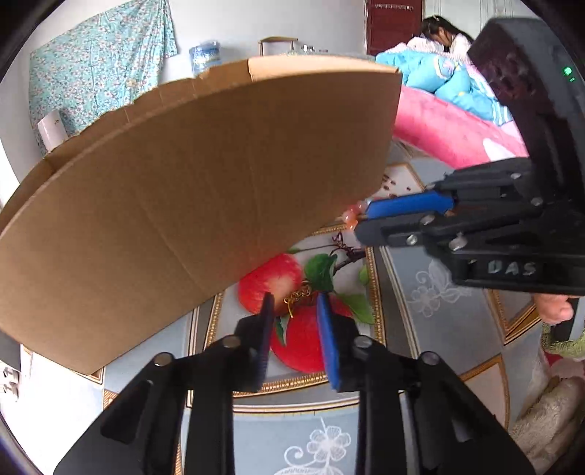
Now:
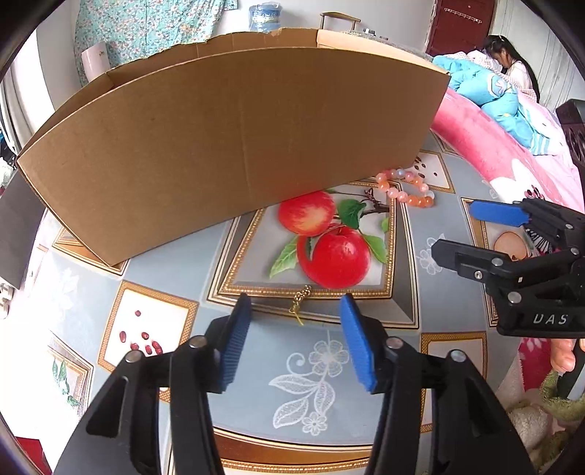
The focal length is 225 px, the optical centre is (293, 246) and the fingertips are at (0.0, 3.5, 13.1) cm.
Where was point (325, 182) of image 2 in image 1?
[286, 242]
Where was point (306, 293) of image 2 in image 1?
[289, 384]
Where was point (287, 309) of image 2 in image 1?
[272, 405]
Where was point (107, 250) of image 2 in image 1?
[81, 360]
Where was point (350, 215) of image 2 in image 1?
[321, 276]
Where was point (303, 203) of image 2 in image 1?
[264, 275]
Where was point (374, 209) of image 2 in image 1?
[348, 259]
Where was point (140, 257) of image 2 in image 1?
[113, 364]
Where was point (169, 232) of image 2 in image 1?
[135, 335]
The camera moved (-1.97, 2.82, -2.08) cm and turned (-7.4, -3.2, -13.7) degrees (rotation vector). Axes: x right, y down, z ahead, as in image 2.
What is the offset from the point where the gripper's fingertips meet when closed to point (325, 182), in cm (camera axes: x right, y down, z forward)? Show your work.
Same point in image 1: (286, 242)
Lens distortion: too large to triangulate
Depth ≈ 16.7 cm
Right of the camera ≈ 2.5 cm
Down from the camera ≈ -4.9 cm
Offset = (right, down, depth) − fingertips = (2.5, -4.9, 16.7) − (0.0, 3.5, 13.1) = (2.5, -8.4, 3.6) cm
Between the fingers? no
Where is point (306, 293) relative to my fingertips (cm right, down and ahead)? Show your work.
Same point in image 1: (289, 384)
Lens distortion: too large to triangulate
Depth ≈ 13.0 cm
Right of the camera = (x − centre x) × depth ÷ focal length = (306 − 293) × 13.0 ÷ 225 = 0.8 cm
Down from the camera = (y − centre y) × depth ÷ focal length = (293 − 246) × 13.0 ÷ 225 = 2.7 cm
Offset = (right, down, depth) − fingertips = (0.8, 2.7, 13.0) − (0.0, 3.5, 13.1) = (0.8, -0.8, -0.1) cm
Between the fingers? yes
